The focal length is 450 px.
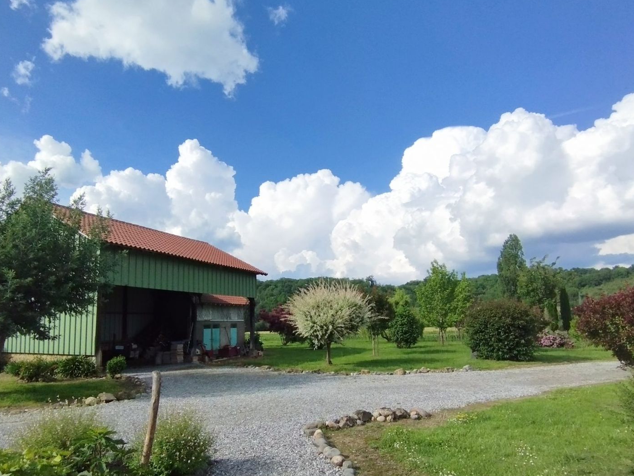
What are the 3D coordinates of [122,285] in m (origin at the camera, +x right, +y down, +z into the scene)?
(-7.37, 1.82, 16.45)

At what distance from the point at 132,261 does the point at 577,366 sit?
1778cm

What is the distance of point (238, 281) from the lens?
23.0 meters

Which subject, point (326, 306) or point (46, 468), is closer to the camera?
point (46, 468)

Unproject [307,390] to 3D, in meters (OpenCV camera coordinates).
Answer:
(-0.27, 4.08, 11.81)

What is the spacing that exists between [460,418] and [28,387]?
11025 mm

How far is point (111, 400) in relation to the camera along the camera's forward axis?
391 inches

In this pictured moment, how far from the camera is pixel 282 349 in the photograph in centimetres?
2954

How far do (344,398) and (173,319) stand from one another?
46.6 ft

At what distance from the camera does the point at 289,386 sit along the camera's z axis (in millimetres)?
12667

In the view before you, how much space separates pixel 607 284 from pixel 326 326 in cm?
5367

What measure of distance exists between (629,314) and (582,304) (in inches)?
57.8

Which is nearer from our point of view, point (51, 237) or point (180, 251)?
point (51, 237)

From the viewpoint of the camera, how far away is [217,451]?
19.4 ft

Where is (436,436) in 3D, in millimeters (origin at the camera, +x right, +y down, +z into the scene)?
(1812, 3051, 6926)

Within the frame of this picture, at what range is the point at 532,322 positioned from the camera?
796 inches

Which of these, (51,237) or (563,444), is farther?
(51,237)

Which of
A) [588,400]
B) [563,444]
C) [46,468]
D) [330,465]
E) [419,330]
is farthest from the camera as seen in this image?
[419,330]

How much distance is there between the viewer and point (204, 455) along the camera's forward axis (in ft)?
16.9

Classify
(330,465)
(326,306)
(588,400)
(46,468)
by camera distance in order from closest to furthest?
(46,468), (330,465), (588,400), (326,306)

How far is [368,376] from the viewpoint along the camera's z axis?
15.2 metres

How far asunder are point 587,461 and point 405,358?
16.2m

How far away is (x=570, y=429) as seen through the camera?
7.38 m
